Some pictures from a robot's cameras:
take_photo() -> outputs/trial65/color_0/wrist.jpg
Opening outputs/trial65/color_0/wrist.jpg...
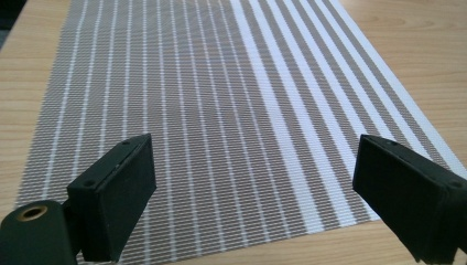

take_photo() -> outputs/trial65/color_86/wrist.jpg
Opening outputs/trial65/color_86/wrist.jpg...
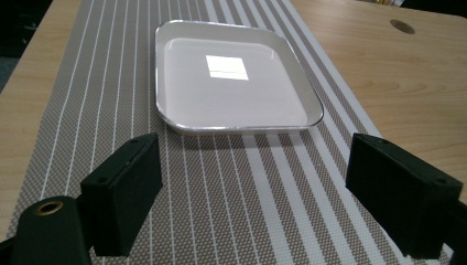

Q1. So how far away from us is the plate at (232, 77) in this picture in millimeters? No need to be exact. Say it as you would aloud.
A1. Two hundred forty-eight millimetres

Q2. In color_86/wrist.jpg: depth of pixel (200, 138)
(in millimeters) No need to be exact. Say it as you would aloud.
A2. One hundred ninety-seven millimetres

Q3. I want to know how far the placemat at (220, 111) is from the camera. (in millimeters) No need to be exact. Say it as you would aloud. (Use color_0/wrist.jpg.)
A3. One hundred seventy-five millimetres

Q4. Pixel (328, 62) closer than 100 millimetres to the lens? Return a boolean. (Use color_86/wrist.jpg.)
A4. False

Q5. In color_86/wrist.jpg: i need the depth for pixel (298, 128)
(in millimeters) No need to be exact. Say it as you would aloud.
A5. Two hundred two millimetres

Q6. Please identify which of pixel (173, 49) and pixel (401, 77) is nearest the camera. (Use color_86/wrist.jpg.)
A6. Pixel (173, 49)

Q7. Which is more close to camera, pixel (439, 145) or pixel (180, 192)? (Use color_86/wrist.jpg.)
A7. Pixel (180, 192)

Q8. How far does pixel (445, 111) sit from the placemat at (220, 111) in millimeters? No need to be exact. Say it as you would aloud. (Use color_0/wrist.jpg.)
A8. Two hundred fifteen millimetres

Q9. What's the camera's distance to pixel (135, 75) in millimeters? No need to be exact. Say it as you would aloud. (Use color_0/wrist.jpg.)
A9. One hundred eighty millimetres

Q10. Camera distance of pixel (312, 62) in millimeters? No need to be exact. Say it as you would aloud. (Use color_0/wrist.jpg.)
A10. Two hundred twenty-six millimetres

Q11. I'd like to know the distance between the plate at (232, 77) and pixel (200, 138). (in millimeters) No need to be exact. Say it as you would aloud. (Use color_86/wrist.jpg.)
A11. Eighty-four millimetres

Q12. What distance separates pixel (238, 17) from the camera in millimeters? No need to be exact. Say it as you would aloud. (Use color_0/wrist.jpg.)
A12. Two hundred forty-five millimetres

